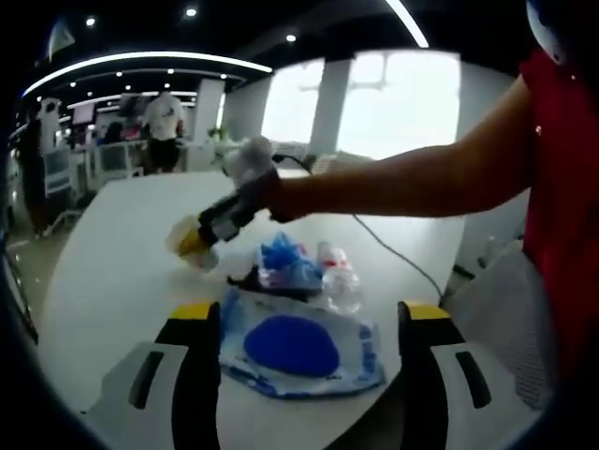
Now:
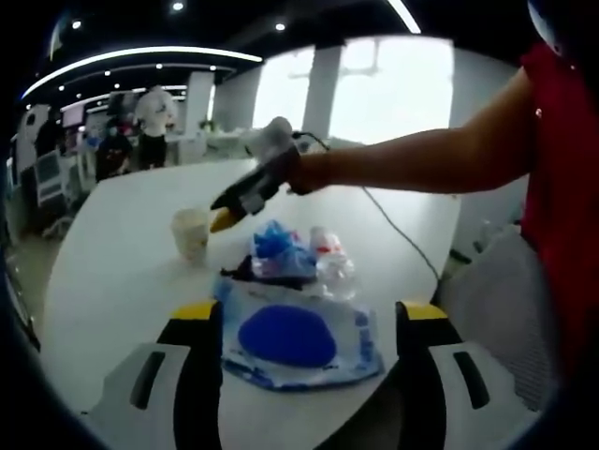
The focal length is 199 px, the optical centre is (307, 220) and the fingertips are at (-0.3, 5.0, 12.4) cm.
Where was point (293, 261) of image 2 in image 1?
[299, 273]
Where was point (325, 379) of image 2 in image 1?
[328, 388]
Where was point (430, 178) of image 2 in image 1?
[425, 198]
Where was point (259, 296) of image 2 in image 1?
[265, 306]
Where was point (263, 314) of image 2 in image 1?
[269, 324]
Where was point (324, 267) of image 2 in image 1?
[330, 281]
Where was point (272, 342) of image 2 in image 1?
[277, 351]
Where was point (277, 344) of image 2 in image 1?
[282, 353]
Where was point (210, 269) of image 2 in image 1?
[216, 277]
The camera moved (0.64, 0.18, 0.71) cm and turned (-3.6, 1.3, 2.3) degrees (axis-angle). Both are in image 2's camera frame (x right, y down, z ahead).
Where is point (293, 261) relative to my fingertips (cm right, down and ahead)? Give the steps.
Match in image 1: (299, 273)
Lens distortion: small
With the camera's turn undone = (299, 273) rotated by (3.6, -1.3, -2.3) degrees = (296, 260)
Disparity in x = 296 - 293 = 3 px, too small to triangulate
Estimated depth ≈ 29.3 cm
Right of the camera = (x - centre x) · depth / focal length = (293 - 307) · 29.3 / 199 = -2.1 cm
Down from the camera = (y - centre y) · depth / focal length = (261 - 220) · 29.3 / 199 = 6.0 cm
Offset = (right, down, depth) - fingertips = (-2.1, 6.0, 29.3) - (-0.3, 5.0, 12.4) = (-1.8, 1.0, 16.9) cm
Would closing now pinch that exact spot? no
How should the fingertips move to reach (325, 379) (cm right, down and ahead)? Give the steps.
Match in image 1: (328, 388)
Lens distortion: too large to triangulate
Estimated depth ≈ 15.9 cm
Right of the camera ≈ 1.9 cm
Down from the camera ≈ 16.6 cm
Offset = (right, down, depth) - fingertips = (1.9, 16.6, 15.9) - (-0.3, 5.0, 12.4) = (2.2, 11.6, 3.5) cm
Would closing now pinch that exact spot? no
